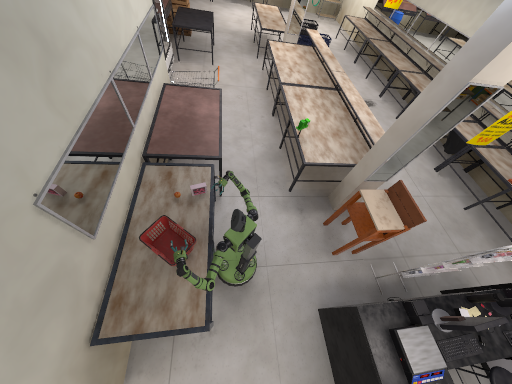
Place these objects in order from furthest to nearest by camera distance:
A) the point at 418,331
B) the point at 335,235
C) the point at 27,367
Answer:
1. the point at 335,235
2. the point at 418,331
3. the point at 27,367

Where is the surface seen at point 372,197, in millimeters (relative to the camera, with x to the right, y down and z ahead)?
(1475, 70, 2405)

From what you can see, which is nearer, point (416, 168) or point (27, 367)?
point (27, 367)

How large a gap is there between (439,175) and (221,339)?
5722 mm

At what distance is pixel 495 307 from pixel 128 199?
4.144 m

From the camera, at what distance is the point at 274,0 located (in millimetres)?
9745

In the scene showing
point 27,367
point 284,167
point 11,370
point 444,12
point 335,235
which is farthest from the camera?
point 444,12

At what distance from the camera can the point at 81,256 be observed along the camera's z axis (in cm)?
137.4

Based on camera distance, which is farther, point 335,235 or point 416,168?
point 416,168

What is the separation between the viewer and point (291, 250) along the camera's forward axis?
2996 millimetres

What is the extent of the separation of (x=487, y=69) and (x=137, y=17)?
11.593 feet

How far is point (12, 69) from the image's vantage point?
92.0 cm

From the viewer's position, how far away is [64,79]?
1.224 m

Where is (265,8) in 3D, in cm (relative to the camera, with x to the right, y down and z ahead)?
(34.1, -658.9, 682.4)

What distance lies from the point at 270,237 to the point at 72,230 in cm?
235.4

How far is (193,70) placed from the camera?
17.693 ft

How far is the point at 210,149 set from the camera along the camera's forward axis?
257.4cm

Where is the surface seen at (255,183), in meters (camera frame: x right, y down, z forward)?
(-0.009, -0.161, 3.592)

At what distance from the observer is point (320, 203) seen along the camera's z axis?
356.9 centimetres

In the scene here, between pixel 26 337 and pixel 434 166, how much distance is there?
6856 mm

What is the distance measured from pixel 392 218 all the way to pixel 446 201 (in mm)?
3079

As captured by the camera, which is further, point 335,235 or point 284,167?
point 284,167

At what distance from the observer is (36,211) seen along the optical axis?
3.411 ft
